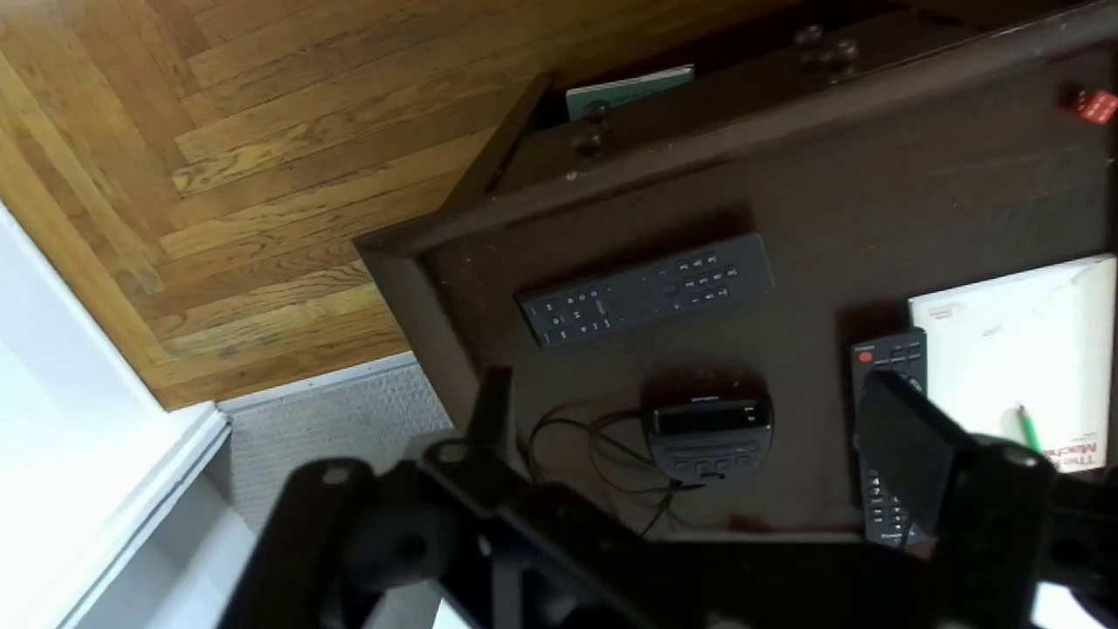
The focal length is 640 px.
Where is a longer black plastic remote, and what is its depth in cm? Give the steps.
Pixel: (708, 276)
Edge pixels: (529, 324), (767, 261)
Span in pixels = √((767 - 529)² + (324 - 261)²) = 246 px
Actual span ≈ 17.1 cm
Depth = focal length · actual span / span in pixels = 640 · 17.1 / 246 = 44.5 cm
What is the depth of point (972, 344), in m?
0.445
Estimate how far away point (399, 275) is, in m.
0.455
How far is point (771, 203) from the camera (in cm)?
42.3
